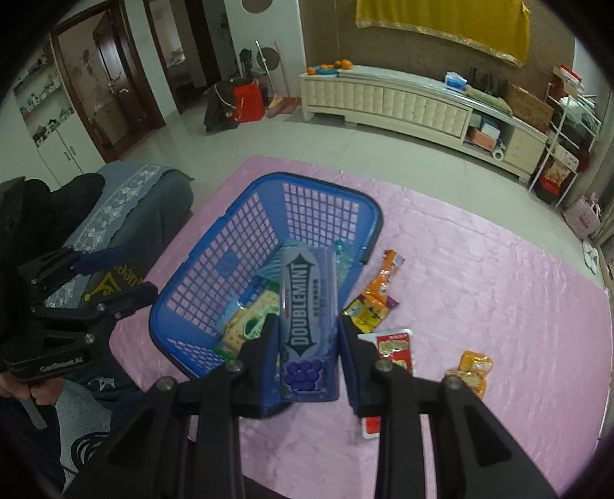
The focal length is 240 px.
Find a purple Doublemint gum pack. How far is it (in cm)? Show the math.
Location: (307, 344)
Edges: (280, 325), (335, 324)
Span in pixels = √((335 − 280)² + (325 − 324)²) = 55 px
Actual span ≈ 2.8 cm
Depth = focal length × actual span ÷ span in pixels = 240 × 2.8 ÷ 55 = 12.2 cm
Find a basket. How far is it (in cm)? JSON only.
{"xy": [280, 207], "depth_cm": 34.3}
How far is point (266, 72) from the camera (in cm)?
146.4
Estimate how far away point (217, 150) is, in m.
1.46
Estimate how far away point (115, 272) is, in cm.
50.4
